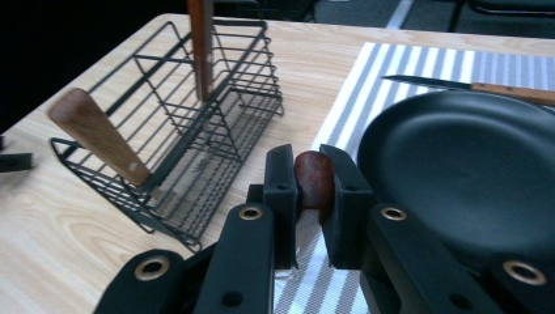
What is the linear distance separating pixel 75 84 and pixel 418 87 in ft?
1.930

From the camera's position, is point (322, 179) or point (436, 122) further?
point (436, 122)

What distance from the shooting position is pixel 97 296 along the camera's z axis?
10.58 inches

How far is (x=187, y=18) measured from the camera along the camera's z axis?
0.622 metres

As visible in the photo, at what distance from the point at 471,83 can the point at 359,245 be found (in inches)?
14.57

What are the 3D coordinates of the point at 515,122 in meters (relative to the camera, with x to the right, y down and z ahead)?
(0.246, -0.036, 0.290)

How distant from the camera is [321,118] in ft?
1.192

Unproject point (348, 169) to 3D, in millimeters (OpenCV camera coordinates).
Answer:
(23, 4, 91)

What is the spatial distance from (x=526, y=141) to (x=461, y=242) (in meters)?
0.135

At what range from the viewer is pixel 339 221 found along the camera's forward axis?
8.0cm

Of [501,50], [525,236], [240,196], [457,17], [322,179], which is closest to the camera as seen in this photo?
[322,179]

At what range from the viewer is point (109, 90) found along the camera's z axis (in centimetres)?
49.4

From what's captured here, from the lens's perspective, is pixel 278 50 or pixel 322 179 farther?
pixel 278 50

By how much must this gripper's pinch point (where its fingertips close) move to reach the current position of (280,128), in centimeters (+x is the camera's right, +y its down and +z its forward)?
(-0.3, -4.5, 25.2)

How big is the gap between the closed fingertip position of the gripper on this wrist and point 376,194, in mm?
176

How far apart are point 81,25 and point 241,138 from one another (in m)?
1.307

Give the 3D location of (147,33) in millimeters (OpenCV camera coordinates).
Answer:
(-280, -270, 613)

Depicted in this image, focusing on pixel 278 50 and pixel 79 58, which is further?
pixel 79 58

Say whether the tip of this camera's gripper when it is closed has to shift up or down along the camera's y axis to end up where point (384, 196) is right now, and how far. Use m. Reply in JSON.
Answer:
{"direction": "down", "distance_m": 0.028}

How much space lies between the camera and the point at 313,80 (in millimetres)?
414

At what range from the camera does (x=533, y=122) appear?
0.281 meters

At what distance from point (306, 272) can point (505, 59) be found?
37.9 centimetres

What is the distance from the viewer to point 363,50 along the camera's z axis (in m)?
0.438

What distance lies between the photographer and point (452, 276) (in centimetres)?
5.0

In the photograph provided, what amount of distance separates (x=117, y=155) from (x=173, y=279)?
0.370 feet

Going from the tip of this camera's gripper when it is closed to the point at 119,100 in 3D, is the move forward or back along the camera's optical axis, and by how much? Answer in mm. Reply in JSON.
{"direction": "forward", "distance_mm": 129}

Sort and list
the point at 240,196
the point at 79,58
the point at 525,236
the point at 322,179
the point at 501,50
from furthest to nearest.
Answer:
the point at 79,58 > the point at 501,50 > the point at 240,196 > the point at 525,236 > the point at 322,179
